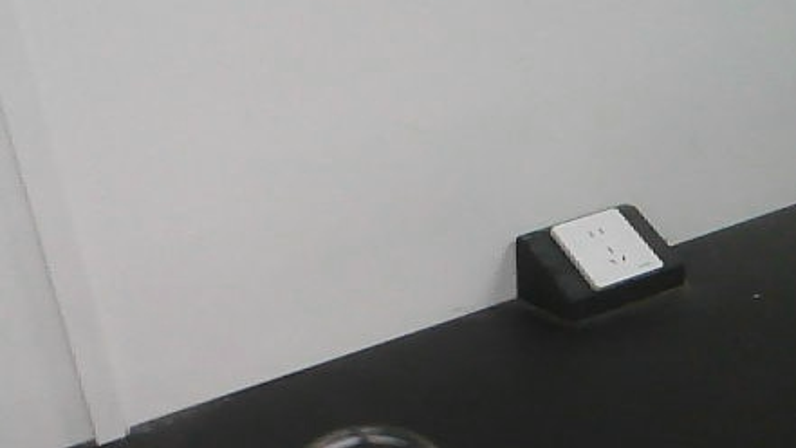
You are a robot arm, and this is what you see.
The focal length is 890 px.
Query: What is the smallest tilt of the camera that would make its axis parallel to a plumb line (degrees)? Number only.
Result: 71
